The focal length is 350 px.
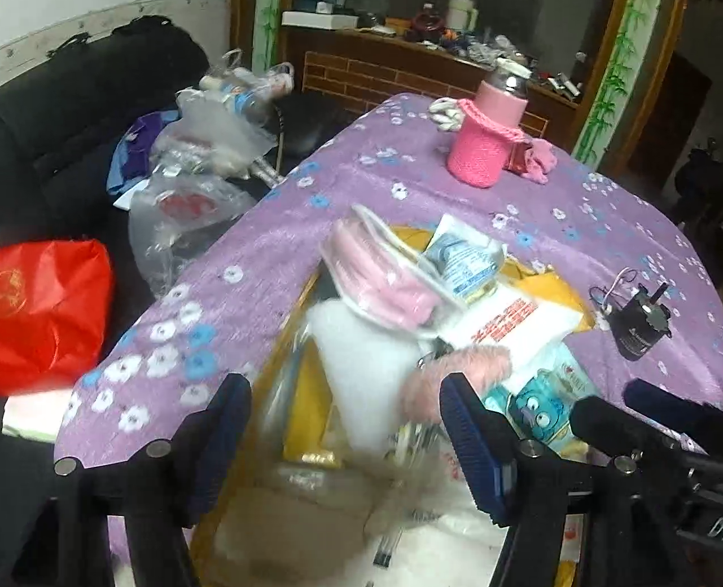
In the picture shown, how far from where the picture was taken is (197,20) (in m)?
1.07

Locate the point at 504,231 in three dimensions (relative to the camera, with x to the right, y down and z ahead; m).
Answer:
(0.169, -0.072, 0.383)

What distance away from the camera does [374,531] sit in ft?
0.50

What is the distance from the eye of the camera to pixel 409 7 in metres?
1.03

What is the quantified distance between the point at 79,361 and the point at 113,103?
30.89 inches

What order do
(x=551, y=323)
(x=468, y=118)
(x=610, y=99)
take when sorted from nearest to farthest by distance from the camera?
(x=551, y=323), (x=468, y=118), (x=610, y=99)

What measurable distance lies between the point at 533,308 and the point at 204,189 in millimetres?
761

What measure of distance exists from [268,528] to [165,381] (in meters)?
0.11

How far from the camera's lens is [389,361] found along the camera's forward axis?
0.546 feet

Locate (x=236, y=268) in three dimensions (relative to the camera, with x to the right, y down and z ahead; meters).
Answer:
(-0.101, -0.020, 0.270)

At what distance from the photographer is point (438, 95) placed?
3.550 feet

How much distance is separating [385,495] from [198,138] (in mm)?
917

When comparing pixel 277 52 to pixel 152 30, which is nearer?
pixel 152 30

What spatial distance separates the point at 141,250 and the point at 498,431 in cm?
72.9

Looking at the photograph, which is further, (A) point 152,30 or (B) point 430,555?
(A) point 152,30

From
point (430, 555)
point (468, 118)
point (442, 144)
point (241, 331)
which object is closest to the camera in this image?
point (430, 555)

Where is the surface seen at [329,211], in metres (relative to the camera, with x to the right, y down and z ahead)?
(-0.031, -0.082, 0.338)

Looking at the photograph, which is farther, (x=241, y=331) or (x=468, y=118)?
(x=468, y=118)

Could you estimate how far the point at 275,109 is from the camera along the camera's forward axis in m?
1.06

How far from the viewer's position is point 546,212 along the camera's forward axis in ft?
1.49

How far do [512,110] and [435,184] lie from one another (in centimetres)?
14.6

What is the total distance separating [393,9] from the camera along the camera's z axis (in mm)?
1054

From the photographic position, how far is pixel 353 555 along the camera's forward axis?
14.4 centimetres
